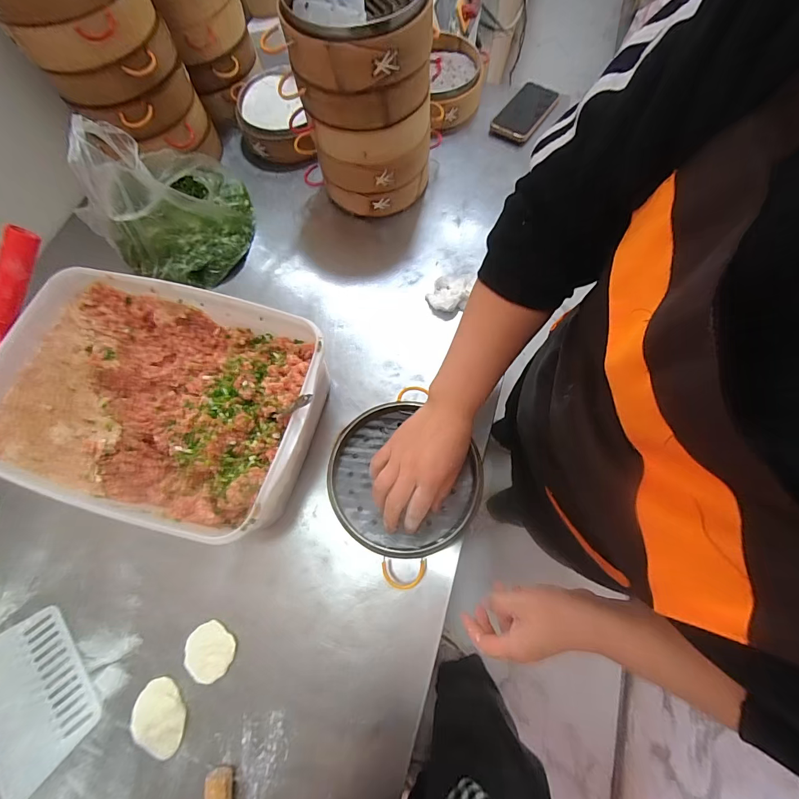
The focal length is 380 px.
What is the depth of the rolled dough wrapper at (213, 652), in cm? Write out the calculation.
Endpoints: (210, 620), (210, 684)
True span ≈ 7.3 cm
Span in pixels = 684 - 620 = 64 px
Depth = focal length × true span / span in pixels = 380 × 7.3 / 64 = 43.3 cm
